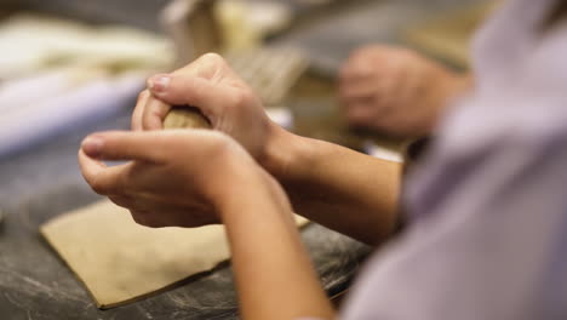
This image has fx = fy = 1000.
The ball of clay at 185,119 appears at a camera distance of 0.821 m.
